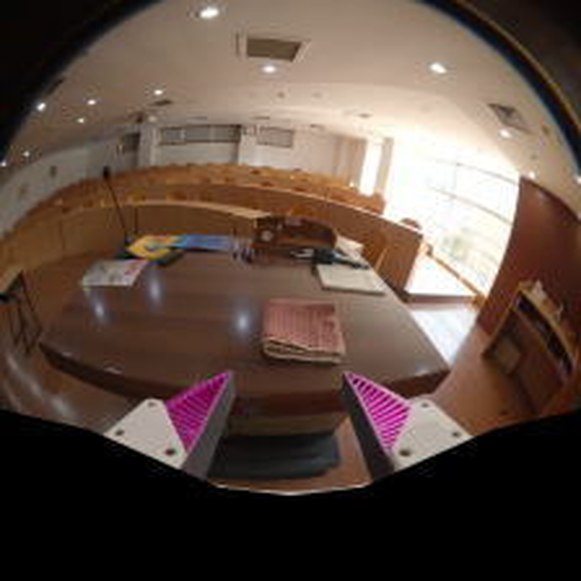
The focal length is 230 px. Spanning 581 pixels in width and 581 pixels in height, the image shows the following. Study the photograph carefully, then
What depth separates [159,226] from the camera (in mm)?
2564

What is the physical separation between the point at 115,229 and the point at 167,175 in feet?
9.13

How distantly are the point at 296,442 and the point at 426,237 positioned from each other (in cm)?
270.2

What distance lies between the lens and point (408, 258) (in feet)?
8.66

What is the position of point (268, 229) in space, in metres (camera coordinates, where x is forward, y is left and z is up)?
(1.013, 0.102, 0.275)

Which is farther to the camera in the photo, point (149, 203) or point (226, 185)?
point (226, 185)

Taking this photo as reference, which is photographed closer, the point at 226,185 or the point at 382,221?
the point at 382,221

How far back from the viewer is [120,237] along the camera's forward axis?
2558mm

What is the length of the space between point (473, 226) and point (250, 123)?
21.470ft

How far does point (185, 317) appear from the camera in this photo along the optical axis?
21.89 inches

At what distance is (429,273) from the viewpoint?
3.58 meters

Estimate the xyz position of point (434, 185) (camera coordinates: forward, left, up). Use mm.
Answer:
(4097, -3366, 2442)

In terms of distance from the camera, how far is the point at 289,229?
1.11 m

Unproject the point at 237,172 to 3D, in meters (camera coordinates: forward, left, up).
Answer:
(4.686, 1.242, 2.727)

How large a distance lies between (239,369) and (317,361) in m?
0.17

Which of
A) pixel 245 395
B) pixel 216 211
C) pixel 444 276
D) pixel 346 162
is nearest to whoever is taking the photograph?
pixel 245 395

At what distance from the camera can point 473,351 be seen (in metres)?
2.01

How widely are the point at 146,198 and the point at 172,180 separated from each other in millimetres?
747

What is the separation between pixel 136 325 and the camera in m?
0.49

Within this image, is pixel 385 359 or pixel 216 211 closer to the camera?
pixel 385 359

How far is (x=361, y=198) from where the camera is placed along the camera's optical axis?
391.5 cm

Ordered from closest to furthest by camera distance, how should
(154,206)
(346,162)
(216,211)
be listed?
(216,211) → (154,206) → (346,162)

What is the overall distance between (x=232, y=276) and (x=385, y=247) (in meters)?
1.97
